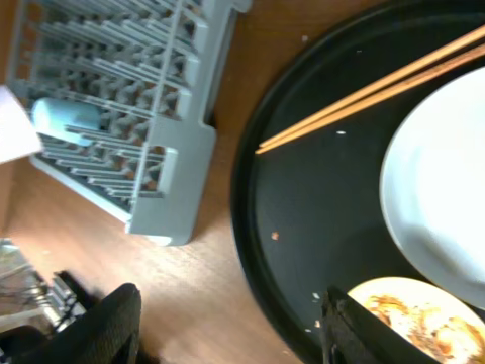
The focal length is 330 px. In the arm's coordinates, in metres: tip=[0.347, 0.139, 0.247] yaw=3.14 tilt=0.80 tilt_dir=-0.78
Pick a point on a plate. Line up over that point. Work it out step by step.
Plate: at (467, 173)
Spot straight below the gripper: (394, 242)
Gap right in the image ≈ 0.058 m
Gap up in the image ≈ 0.059 m
Image right, in the arm's axes = (cos(yaw), sin(yaw)) = (cos(3.14), sin(3.14)) = (-1.000, 0.002)
Image up, in the arm's axes = (-sin(yaw), cos(yaw)) = (-0.002, -1.000)
Move = gap right * image right + gap up * image up = 0.058 * (-1.000, 0.002) + 0.059 * (-0.002, -1.000) = (-0.058, -0.059) m
New position = tip + move = (0.347, 0.139) + (-0.058, -0.059) = (0.289, 0.080) m
Distance to move = sqrt((-0.058)^2 + (-0.059)^2) = 0.083 m
Lined up before the move (within 0.02 m)? 0.083 >= 0.02, so no
